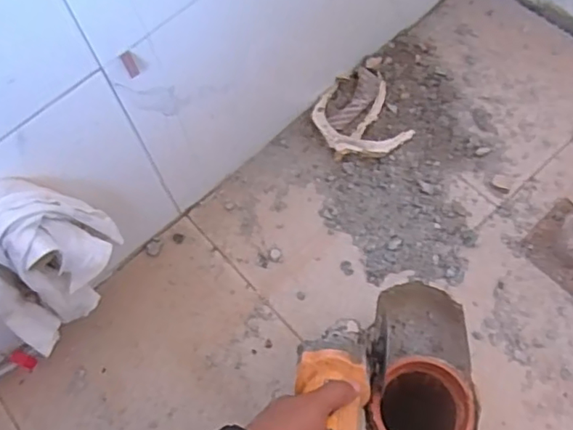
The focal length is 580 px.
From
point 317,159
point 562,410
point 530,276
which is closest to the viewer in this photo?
point 562,410

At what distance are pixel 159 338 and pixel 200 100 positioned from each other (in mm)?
287

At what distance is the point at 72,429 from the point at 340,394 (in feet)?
1.087

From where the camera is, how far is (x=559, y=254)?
2.334 ft

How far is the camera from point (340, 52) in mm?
801

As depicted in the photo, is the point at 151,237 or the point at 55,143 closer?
the point at 55,143

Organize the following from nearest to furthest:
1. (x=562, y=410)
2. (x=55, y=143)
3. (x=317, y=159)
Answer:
1. (x=55, y=143)
2. (x=562, y=410)
3. (x=317, y=159)

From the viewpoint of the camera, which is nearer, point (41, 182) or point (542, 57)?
point (41, 182)

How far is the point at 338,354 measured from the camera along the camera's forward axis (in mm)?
580

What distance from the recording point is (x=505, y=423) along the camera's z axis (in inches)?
24.65

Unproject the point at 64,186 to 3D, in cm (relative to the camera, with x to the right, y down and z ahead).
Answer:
(-22.5, -2.9, 59.0)

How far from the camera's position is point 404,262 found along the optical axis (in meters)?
0.712

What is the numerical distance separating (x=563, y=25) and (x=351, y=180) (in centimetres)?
44.2

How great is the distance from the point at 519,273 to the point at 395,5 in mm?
416

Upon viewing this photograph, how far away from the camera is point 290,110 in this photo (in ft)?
2.633

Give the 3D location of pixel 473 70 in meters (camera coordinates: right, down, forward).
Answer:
(0.281, -0.216, 0.865)

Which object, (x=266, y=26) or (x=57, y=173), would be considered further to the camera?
(x=266, y=26)

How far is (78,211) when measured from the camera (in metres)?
0.541

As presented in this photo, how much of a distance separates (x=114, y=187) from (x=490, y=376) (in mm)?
472

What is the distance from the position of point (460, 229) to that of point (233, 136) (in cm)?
31.2

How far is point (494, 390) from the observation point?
642 mm

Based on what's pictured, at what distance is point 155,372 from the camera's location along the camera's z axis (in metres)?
0.678

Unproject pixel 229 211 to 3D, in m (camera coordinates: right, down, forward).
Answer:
(-0.076, -0.005, 0.771)
